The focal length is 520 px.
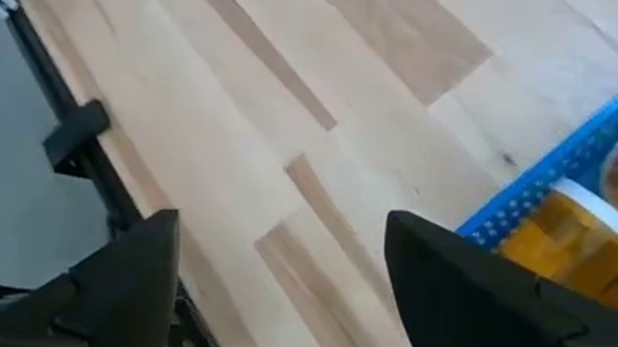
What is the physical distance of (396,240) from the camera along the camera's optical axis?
104mm

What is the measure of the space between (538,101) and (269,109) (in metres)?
0.153

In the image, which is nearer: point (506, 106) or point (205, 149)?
point (506, 106)

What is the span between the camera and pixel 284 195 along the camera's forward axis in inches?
12.81

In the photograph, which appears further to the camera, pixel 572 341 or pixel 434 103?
pixel 434 103

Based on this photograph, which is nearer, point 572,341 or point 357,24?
point 572,341

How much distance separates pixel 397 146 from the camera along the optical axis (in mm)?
311

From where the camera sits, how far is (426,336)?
3.68 inches

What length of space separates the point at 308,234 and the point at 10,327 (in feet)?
0.863

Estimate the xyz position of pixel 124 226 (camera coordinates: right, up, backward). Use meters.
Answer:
(-0.131, -0.038, -0.356)

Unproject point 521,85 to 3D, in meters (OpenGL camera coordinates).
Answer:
(0.113, 0.048, -0.297)

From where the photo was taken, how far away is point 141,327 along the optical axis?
0.078 meters

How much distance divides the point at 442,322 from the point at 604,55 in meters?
0.254

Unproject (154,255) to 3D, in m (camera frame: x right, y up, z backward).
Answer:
(-0.025, -0.013, -0.083)

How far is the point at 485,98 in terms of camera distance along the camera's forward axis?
0.988 feet

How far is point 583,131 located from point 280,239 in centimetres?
16.9

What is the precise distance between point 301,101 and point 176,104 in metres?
0.092

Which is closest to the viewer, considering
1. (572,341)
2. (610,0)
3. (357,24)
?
(572,341)

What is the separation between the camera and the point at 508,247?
273 mm

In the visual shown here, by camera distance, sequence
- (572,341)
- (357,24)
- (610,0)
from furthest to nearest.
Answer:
(357,24)
(610,0)
(572,341)

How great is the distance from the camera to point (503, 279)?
0.079 m

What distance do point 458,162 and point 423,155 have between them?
19 mm

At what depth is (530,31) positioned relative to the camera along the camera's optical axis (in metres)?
0.300
